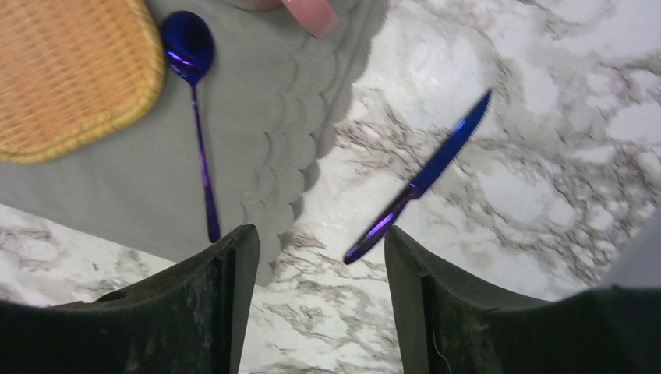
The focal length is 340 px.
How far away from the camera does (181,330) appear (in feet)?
0.24

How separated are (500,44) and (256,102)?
8.48 inches

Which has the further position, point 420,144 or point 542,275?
point 542,275

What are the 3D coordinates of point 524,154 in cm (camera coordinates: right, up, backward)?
(18.2, 3.3, -31.8)

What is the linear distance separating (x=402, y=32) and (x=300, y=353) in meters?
0.36

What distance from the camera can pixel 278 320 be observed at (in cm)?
38.5

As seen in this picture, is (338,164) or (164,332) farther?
(338,164)

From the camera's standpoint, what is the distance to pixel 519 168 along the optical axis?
12.73 inches

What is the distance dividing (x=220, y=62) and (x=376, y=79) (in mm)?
134

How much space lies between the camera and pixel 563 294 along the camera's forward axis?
1.217 feet

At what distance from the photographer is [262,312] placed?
381 millimetres

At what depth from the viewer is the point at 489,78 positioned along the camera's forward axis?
296mm

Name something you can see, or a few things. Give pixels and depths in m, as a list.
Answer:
- knife (421, 178): 0.323 m

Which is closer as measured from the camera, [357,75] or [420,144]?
[357,75]

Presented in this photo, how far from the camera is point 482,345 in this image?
0.05 meters

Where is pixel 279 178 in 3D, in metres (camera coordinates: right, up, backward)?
(-0.049, 0.009, -0.315)

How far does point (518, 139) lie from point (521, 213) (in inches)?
3.06

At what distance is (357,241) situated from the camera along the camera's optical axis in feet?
1.15
